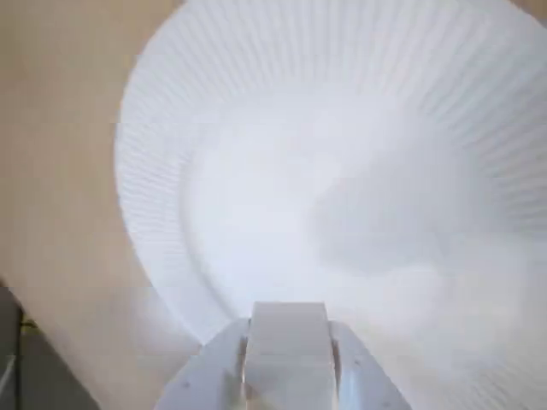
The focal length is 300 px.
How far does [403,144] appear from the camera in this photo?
0.305ft

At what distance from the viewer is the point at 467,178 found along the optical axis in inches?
3.48

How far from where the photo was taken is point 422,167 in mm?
93

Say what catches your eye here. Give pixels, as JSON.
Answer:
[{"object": "white block", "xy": [286, 342]}]
